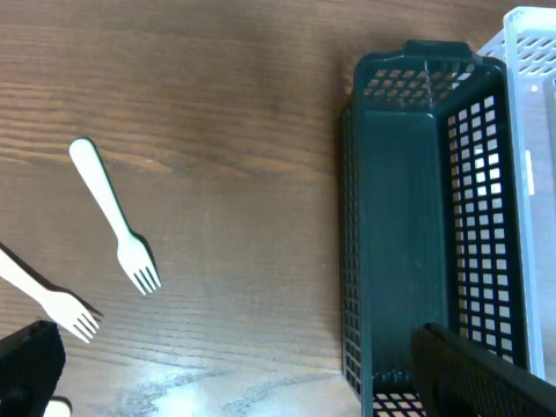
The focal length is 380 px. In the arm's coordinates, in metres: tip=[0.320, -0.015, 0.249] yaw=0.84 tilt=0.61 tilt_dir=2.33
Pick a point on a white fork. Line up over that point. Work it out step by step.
White fork: pixel (132, 254)
Where the gripper would land: (214, 285)
Offset right in the image ≈ -0.076 m
Offset up in the image ≈ 0.028 m
Image right, in the arm's axes = (cos(yaw), sin(yaw)) = (cos(0.84), sin(0.84)) = (0.667, 0.745)
Image up, in the arm's axes = (-sin(yaw), cos(yaw)) = (-0.745, 0.667)
Move = offset right * image right + offset up * image up = -0.076 * (0.667, 0.745) + 0.028 * (-0.745, 0.667) = (-0.072, -0.038) m
Target = tip + move = (0.320, -0.015) + (-0.072, -0.038) = (0.248, -0.053) m
Distance to move = sqrt((-0.072)^2 + (-0.038)^2) = 0.081 m
Lined up before the move (within 0.02 m)? 0.081 >= 0.02, so no
